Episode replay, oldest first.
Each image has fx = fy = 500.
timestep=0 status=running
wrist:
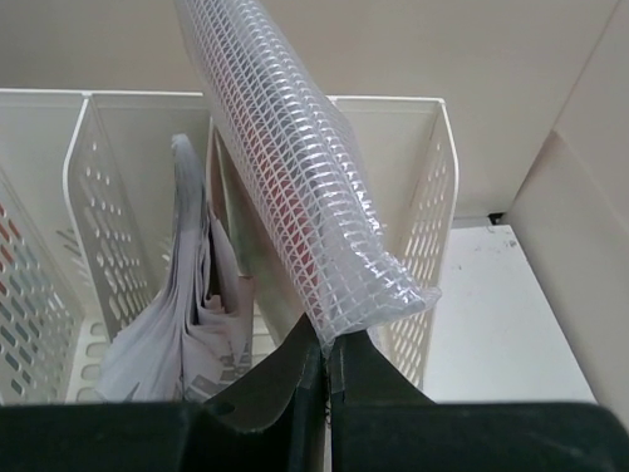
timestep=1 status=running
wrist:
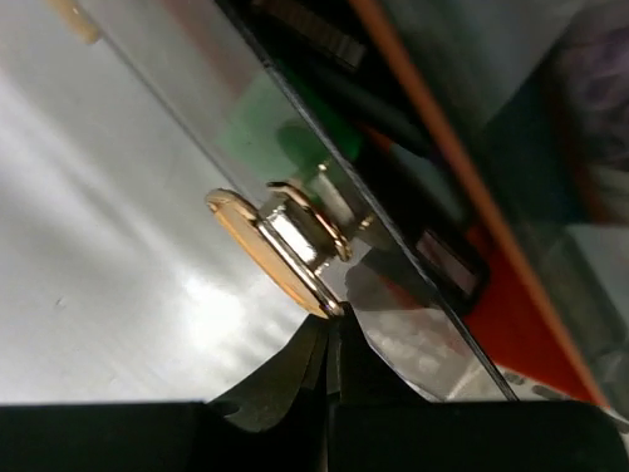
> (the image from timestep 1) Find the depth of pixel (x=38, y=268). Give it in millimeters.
197 millimetres
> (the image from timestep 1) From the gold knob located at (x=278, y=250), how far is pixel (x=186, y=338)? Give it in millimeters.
126 millimetres
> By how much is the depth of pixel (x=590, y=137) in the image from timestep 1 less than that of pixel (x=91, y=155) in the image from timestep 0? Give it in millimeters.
253 millimetres
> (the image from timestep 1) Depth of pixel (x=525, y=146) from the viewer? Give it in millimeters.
79 millimetres
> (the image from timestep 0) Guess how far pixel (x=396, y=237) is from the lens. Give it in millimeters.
454 millimetres
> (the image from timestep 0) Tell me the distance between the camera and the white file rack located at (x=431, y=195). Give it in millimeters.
374 millimetres
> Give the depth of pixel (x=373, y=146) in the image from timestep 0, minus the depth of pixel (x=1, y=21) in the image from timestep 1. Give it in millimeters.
192 millimetres
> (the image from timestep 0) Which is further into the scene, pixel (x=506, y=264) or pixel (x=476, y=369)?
Pixel (x=506, y=264)
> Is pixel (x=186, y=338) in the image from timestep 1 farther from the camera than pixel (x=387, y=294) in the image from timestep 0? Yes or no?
Yes
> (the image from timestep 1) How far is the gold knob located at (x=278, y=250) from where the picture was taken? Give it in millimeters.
117 millimetres
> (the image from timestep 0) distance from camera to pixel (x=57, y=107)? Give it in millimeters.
333 millimetres
